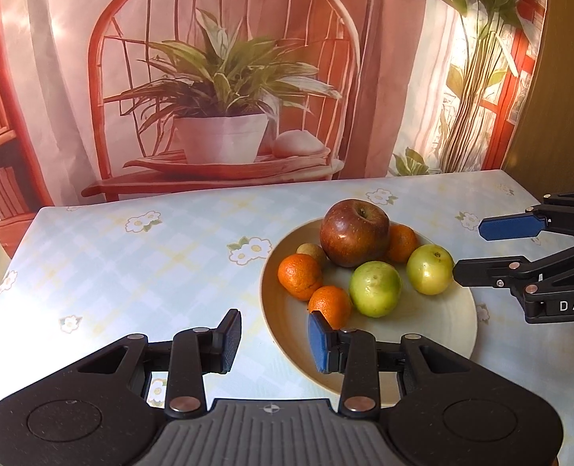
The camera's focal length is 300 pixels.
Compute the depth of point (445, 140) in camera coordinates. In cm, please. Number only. 55.9
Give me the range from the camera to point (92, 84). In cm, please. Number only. 31.6
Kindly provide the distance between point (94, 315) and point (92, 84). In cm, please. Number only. 32.1
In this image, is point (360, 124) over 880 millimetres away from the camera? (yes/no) No.
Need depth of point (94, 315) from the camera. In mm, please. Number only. 222
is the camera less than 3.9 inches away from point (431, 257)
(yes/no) No.
